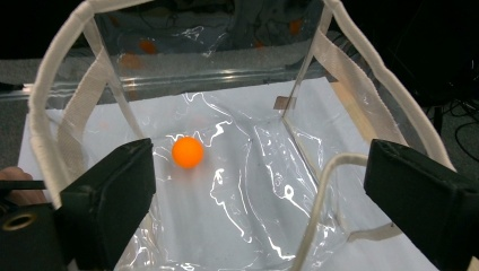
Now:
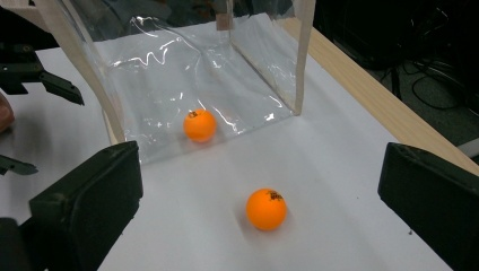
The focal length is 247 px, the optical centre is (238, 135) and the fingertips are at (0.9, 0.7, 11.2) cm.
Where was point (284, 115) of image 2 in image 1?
[335, 240]
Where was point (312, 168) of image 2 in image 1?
out of view
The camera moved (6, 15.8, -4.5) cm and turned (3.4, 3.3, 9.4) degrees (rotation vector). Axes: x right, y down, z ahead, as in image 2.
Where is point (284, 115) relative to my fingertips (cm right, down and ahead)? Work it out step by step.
Match in image 1: (335, 240)
Lens distortion: small
Corrected for the turn = (335, 240) rotated by (-3.4, -3.3, -9.4) degrees = (338, 239)
Shift in y = 239 − 115 = 124 px
Pixels from centre = 239 − 135 = 104 px
Depth = (focal length × move down − pixels from centre × move ahead) / shift = (247 × 15.8 − 104 × (-4.5)) / 124 = (3902.6 − (-468)) / 124 = 4370.6 / 124 = 35.2 cm
Right of the camera = (x − centre x) × depth / focal length = (284 − 238) × 35.2 / 247 = 6.6 cm
Down from the camera = (y − centre y) × depth / focal length = (115 − 135) × 35.2 / 247 = -2.9 cm
Offset = (right, down, depth) − fingertips = (6.6, -2.9, 35.2) − (0.9, 0.7, 11.2) = (5.7, -3.6, 24.0) cm
Between the fingers? no
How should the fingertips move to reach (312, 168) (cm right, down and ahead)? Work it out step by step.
Match in image 1: out of view, so can't triangulate
Depth by eye ≈ 29.8 cm
Right of the camera = (x − centre x) × depth / focal length = (312 − 238) × 29.8 / 247 = 8.9 cm
Down from the camera = (y − centre y) × depth / focal length = (168 − 135) × 29.8 / 247 = 4.0 cm
Offset = (right, down, depth) − fingertips = (8.9, 4.0, 29.8) − (0.9, 0.7, 11.2) = (8.0, 3.3, 18.6) cm
Between the fingers? no
